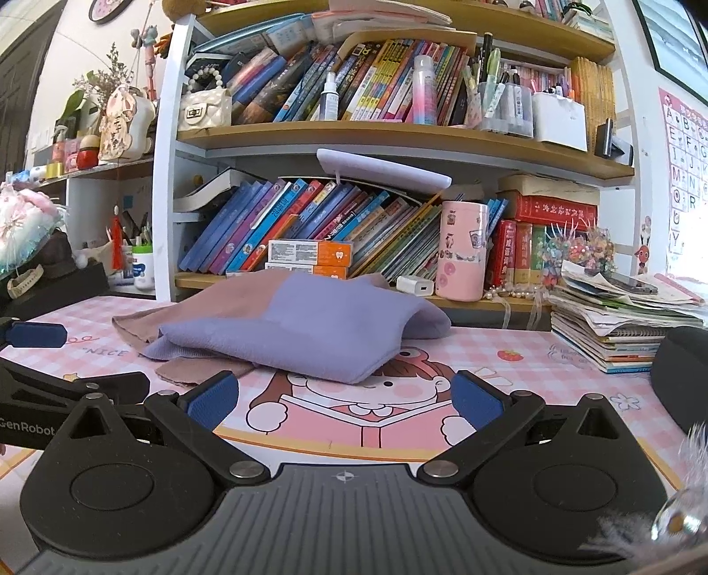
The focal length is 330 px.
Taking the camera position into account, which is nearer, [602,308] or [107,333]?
[602,308]

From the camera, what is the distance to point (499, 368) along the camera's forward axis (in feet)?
1.172

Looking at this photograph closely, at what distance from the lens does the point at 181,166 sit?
59.1 centimetres

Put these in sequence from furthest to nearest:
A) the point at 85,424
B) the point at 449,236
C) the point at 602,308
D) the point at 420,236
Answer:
the point at 420,236 > the point at 449,236 > the point at 602,308 > the point at 85,424

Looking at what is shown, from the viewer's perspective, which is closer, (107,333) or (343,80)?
(107,333)

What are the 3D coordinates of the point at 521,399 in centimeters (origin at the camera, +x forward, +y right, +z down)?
(8.1, 5.1, 3.0)

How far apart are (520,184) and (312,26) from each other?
0.498 meters

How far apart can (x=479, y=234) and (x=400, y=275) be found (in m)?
0.164

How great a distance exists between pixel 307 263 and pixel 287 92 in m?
0.349

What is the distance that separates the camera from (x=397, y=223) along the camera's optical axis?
585 mm

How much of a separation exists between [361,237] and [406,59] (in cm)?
36.8

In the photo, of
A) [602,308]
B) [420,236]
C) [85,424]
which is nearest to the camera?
[85,424]

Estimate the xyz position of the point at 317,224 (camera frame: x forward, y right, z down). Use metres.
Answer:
(0.600, -0.048, -0.129)

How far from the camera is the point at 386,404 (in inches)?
11.23

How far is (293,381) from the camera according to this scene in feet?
1.053

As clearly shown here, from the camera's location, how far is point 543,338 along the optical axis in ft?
1.499

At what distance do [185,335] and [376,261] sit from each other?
0.369m

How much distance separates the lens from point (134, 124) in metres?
0.502

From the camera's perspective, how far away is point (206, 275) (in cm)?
63.6

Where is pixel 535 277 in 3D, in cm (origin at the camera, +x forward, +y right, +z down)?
(61.2, 40.4, -3.6)

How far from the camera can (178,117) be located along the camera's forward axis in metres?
0.515

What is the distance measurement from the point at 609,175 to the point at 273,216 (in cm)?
69.8

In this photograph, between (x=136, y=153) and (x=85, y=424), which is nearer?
(x=85, y=424)
